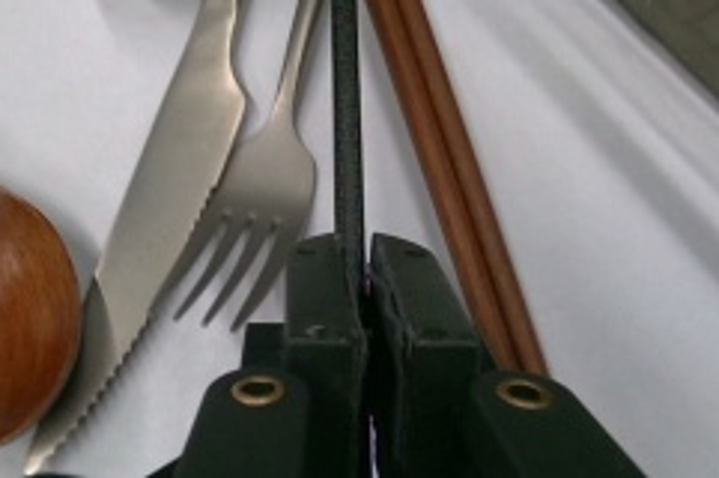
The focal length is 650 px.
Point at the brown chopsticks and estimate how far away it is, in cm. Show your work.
Position in the image: (434, 106)
Opposite edges: (413, 139), (464, 122)
Apparent span = √((464 - 413)² + (139 - 122)²) = 54 px
True span ≈ 1.3 cm
Distance = focal length × true span / apparent span = 650 × 1.3 / 54 = 15.6 cm
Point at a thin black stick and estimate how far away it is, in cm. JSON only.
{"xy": [344, 61], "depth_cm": 10.9}
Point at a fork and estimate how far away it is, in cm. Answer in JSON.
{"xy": [264, 198], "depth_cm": 14.8}
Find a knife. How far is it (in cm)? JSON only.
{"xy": [168, 180], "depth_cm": 15.0}
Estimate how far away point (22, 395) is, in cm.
12.3
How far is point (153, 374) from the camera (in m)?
0.134
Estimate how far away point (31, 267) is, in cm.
13.3
